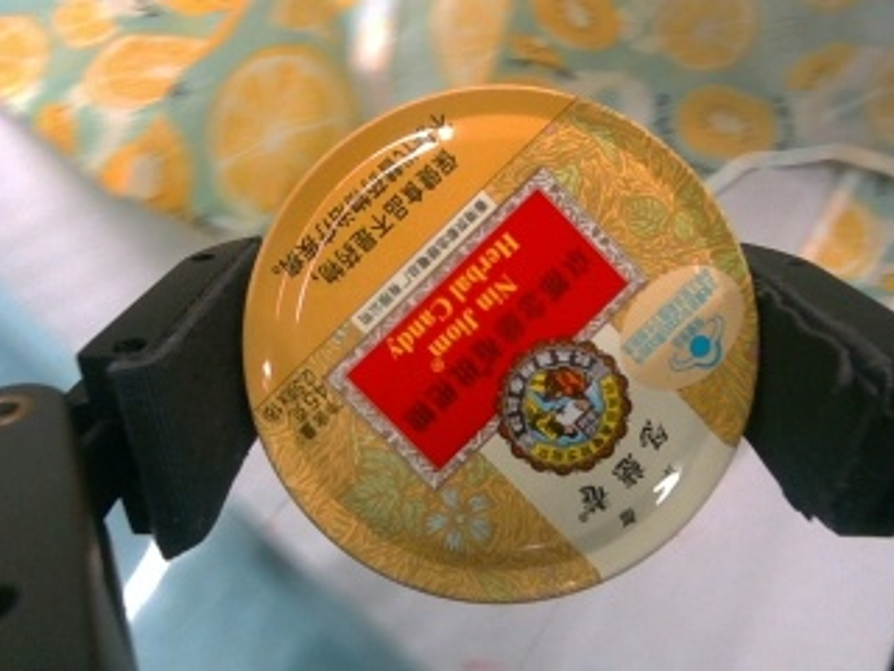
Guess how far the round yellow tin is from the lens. Roughly 7.2 cm
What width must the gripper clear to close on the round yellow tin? Roughly 6.2 cm
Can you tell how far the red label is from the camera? Roughly 7.3 cm
